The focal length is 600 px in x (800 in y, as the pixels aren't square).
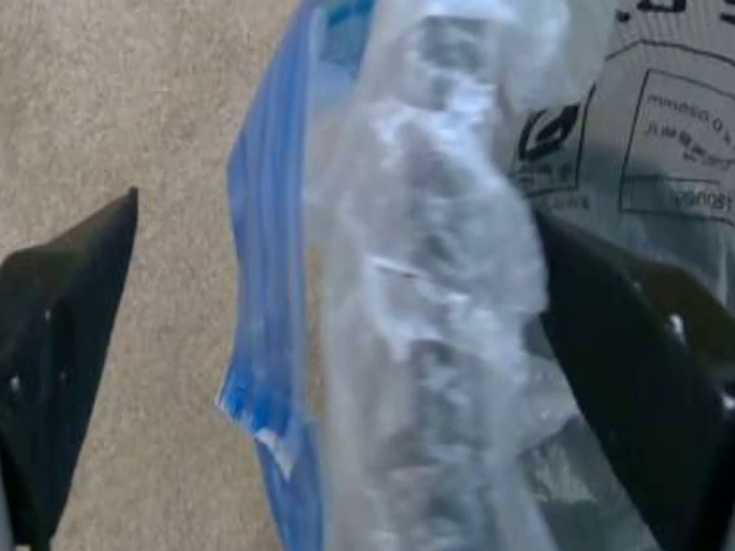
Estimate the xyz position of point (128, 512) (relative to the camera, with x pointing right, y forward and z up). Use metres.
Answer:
(-0.131, 0.317, -0.098)

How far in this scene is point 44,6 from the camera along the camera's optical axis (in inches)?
13.31

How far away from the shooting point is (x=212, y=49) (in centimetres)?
34.4

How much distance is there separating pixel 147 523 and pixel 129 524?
0.034 ft

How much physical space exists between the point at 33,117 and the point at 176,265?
112 millimetres

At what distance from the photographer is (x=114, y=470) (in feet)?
1.048

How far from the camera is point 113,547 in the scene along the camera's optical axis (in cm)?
31.5

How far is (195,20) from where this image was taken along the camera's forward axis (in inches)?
13.58

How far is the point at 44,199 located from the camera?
1.072ft

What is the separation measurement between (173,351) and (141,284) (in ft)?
0.115

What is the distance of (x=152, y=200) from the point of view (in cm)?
33.3

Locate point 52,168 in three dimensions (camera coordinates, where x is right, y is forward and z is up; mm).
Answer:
(-186, 328, 47)

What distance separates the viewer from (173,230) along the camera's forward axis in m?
0.333

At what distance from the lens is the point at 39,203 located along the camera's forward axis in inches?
12.84

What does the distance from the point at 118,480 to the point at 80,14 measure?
21.0cm

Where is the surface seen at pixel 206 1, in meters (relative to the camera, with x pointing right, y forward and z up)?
(-0.097, 0.347, 0.124)
